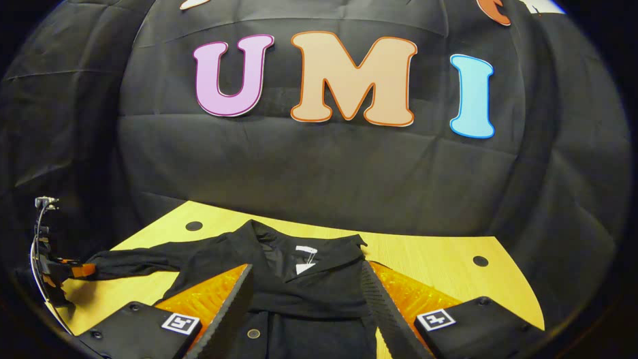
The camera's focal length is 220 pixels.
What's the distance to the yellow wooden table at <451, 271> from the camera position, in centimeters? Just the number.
44
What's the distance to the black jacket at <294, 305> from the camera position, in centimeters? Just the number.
33
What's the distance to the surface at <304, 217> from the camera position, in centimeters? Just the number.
72
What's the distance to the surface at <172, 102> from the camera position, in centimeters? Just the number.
65
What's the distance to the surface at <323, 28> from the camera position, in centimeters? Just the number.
54
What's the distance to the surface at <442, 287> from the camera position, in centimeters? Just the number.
39
